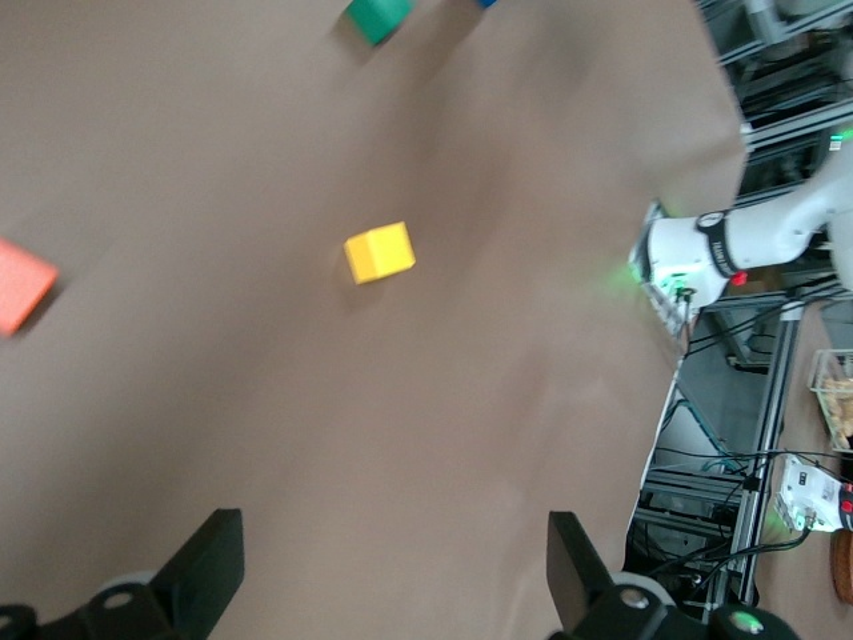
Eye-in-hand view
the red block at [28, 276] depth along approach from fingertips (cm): 21
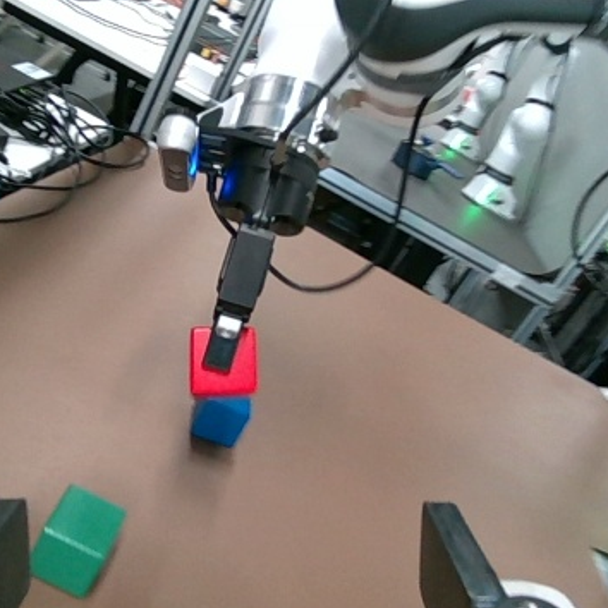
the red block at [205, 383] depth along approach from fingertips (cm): 41
